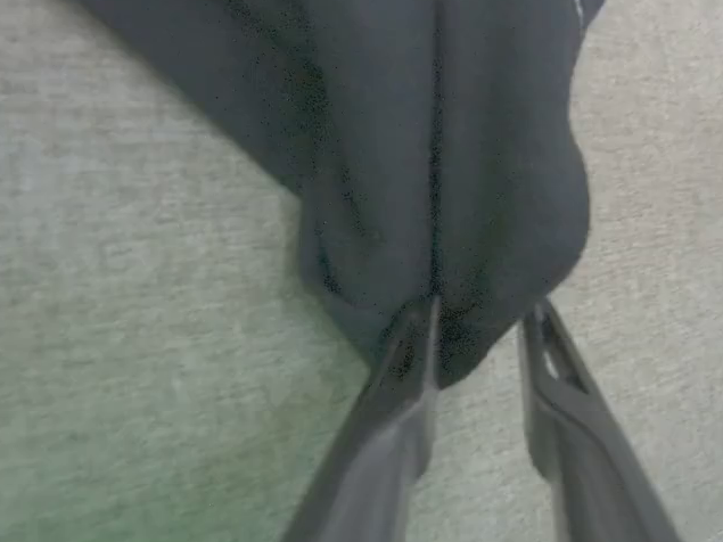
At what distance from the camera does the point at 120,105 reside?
0.108 m

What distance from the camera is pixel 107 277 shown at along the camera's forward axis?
10.5 centimetres

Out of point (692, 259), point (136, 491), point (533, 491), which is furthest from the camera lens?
point (692, 259)

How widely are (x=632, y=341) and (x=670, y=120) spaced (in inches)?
2.84

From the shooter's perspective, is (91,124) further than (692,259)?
No

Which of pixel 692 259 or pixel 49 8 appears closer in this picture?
pixel 49 8

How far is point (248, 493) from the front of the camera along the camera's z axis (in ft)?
0.364

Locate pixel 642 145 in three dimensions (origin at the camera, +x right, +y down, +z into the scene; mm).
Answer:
(84, -38, 157)

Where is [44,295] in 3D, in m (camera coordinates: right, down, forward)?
(-0.052, 0.004, 0.102)

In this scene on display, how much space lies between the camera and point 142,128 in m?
0.109

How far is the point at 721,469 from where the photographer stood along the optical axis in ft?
0.507

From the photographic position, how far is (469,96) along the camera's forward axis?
112 mm

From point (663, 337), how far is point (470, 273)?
3.21 inches

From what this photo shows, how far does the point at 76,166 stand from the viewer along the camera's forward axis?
10.5 cm

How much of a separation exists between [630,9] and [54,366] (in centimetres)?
17.5

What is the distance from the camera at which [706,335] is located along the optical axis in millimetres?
161

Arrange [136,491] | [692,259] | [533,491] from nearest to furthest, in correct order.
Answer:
[136,491] → [533,491] → [692,259]

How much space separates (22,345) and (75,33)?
5.5 centimetres

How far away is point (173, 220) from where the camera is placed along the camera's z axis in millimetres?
110

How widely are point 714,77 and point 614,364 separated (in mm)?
110

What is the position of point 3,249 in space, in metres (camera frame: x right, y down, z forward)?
(-0.057, -0.003, 0.100)

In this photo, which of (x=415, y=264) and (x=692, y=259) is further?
(x=692, y=259)
